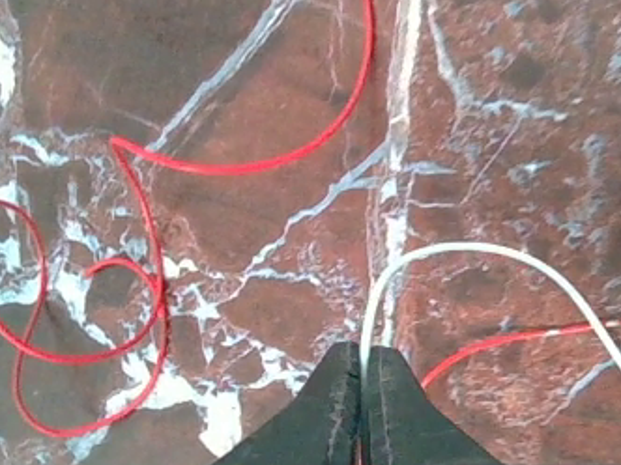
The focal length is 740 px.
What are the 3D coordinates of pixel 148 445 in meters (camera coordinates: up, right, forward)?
(-0.070, -0.053, 0.243)

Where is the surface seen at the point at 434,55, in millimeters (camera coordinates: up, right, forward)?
(47, 33, 195)

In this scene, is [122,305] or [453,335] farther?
[122,305]

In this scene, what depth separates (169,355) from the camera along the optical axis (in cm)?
24.1

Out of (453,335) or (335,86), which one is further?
(335,86)

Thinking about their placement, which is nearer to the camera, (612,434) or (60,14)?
(612,434)

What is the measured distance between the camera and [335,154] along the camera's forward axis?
21.1cm

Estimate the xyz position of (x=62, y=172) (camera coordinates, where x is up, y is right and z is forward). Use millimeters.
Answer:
(22, -90, 276)

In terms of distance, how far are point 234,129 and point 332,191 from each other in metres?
0.04

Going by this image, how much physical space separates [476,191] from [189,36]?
114 millimetres

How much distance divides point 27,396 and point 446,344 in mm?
171

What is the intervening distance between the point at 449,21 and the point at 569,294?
7.8 cm

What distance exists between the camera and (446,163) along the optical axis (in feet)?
0.63

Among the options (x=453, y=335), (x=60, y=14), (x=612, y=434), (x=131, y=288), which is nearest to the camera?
(x=612, y=434)

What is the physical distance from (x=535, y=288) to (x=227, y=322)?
0.10 m

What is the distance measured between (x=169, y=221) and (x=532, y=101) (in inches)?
4.86

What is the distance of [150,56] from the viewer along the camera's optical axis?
255 mm

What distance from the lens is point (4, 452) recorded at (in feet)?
0.93

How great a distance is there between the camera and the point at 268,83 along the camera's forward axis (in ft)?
0.74

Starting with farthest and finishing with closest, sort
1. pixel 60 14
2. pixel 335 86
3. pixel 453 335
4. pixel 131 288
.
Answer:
pixel 60 14 → pixel 131 288 → pixel 335 86 → pixel 453 335

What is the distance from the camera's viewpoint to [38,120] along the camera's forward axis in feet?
0.94

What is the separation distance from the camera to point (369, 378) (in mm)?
119

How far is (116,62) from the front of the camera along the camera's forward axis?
0.26m
